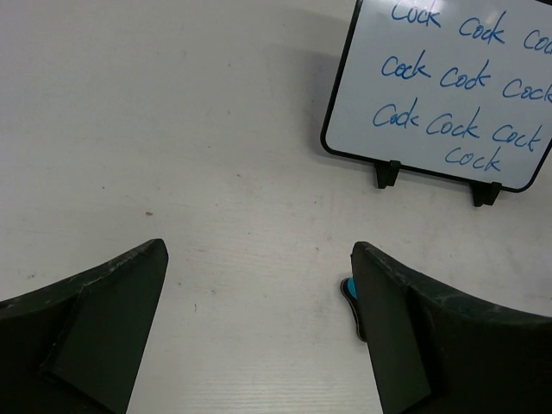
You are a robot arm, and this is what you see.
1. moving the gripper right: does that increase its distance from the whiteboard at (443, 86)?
No
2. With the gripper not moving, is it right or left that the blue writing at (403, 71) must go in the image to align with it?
Left
